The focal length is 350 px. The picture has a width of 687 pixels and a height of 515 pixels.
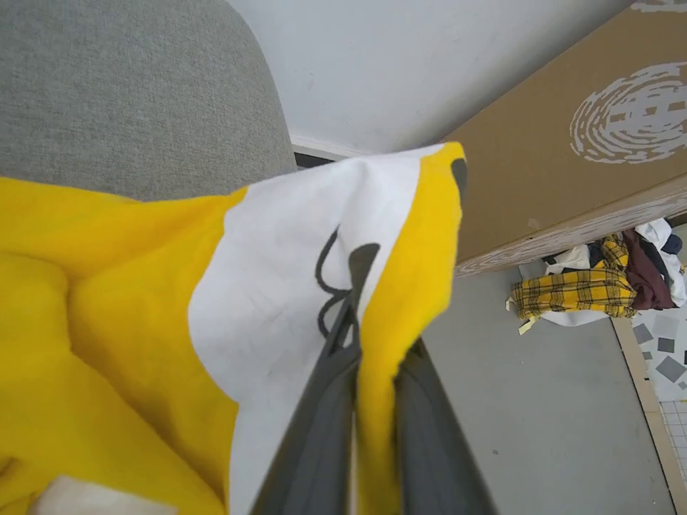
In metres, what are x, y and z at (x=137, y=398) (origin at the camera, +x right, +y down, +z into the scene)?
(-0.085, 0.059, 0.152)

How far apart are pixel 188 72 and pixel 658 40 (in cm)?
49.0

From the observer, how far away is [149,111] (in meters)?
0.21

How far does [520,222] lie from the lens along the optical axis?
510 mm

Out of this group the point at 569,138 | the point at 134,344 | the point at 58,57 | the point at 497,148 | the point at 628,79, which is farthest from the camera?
the point at 497,148

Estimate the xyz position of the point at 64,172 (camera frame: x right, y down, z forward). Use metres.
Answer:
(-0.128, -0.039, 0.170)

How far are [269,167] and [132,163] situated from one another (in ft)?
0.28

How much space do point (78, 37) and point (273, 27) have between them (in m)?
0.26

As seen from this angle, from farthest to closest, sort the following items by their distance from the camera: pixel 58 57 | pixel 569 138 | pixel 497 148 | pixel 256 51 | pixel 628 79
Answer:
pixel 497 148, pixel 569 138, pixel 628 79, pixel 256 51, pixel 58 57

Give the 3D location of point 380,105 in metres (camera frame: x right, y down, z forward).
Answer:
(0.059, -0.244, 0.561)

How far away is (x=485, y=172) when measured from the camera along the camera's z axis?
54.7 centimetres

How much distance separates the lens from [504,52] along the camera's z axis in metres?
0.49

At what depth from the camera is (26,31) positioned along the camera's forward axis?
7.25 inches

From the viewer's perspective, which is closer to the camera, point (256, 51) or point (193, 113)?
point (193, 113)

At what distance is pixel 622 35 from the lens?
0.38m

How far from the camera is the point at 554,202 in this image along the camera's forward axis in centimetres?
46.3

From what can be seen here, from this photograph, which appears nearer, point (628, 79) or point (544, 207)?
point (628, 79)

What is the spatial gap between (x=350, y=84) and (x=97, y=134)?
0.40 m

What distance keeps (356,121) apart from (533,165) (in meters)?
0.29

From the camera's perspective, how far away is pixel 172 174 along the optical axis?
0.20 metres

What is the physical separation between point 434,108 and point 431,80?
7.0 centimetres

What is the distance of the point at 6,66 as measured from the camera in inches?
6.77

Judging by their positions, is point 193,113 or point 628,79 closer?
point 193,113
